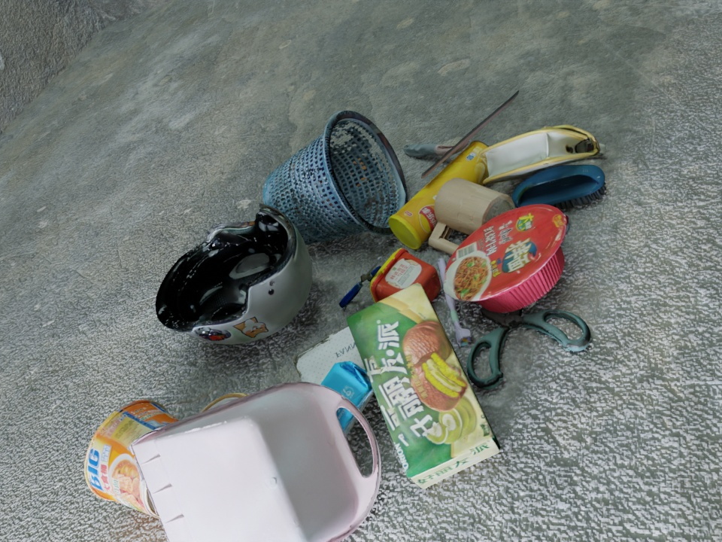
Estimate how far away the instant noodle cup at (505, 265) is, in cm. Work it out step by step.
Edge pixels: (448, 261), (564, 261)
Actual span ≈ 16.4 cm
Apparent span = 564 − 448 = 116 px
Focal length ≈ 690 px
Depth = focal length × actual span / apparent span = 690 × 16.4 / 116 = 97.6 cm
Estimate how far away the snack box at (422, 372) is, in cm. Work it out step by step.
Edge pixels: (375, 302), (456, 474)
Actual span ≈ 24.1 cm
Apparent span = √((456 − 375)² + (474 − 302)²) = 190 px
Depth = focal length × actual span / apparent span = 690 × 24.1 / 190 = 87.5 cm
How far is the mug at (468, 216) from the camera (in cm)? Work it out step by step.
Edge pixels: (431, 247), (504, 193)
Actual span ≈ 14.5 cm
Apparent span = √((504 − 431)² + (247 − 193)²) = 91 px
Depth = focal length × actual span / apparent span = 690 × 14.5 / 91 = 109.9 cm
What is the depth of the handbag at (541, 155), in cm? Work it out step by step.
Edge pixels: (485, 165), (594, 136)
Actual span ≈ 18.0 cm
Apparent span = √((594 − 485)² + (165 − 136)²) = 113 px
Depth = focal length × actual span / apparent span = 690 × 18.0 / 113 = 109.9 cm
